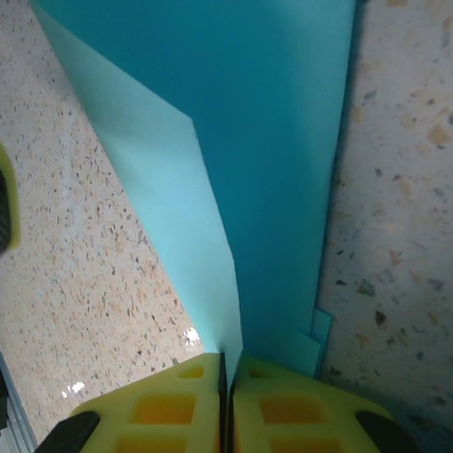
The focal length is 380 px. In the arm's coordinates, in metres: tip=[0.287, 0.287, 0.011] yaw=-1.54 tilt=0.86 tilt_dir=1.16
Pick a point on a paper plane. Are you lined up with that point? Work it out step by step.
Paper plane: pixel (277, 191)
Spot straight below the gripper: (243, 364)
Error right in the image ≈ 0.016 m
Error up in the image ≈ 0.046 m
Image right, in the arm's axes = (cos(yaw), sin(yaw)) = (cos(-1.54), sin(-1.54)) = (0.031, -1.000)
Image up, in the arm's axes = (-sin(yaw), cos(yaw)) = (1.000, 0.031)
Move = error right × image right + error up × image up = 0.016 × (0.031, -1.000) + 0.046 × (1.000, 0.031) = (0.046, -0.015) m
Target = tip + move = (0.287, 0.287) + (0.046, -0.015) = (0.333, 0.272) m
Distance to move = √(0.046² + (-0.015)²) = 0.048 m
Lined up (within 0.02 m)? 0.048 ≥ 0.02, so no
